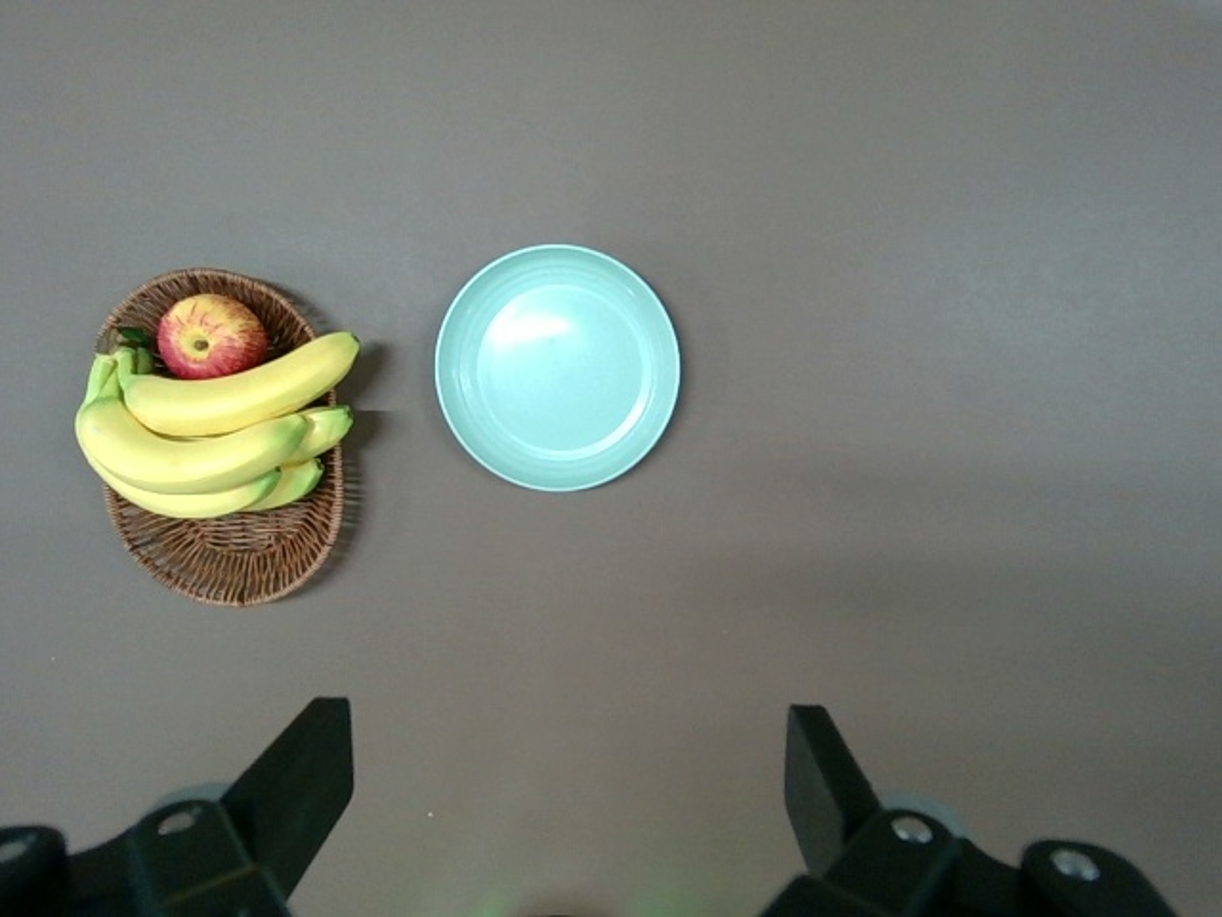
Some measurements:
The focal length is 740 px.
The breadth of the plate at pixel (558, 348) is about 19.7cm.
